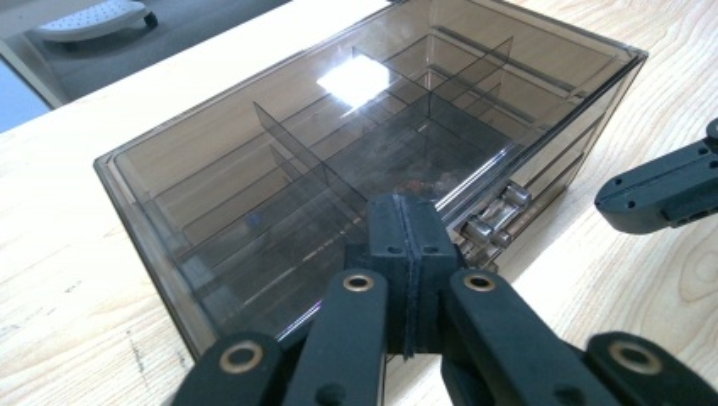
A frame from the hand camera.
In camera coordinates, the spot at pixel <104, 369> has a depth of 20.9 cm.
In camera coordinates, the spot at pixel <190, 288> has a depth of 12.5 cm.
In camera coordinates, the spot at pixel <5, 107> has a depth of 102.1 cm.
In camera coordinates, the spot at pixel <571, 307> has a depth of 21.2 cm.
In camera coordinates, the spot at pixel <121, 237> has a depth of 26.2 cm.
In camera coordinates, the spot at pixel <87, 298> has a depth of 23.6 cm.
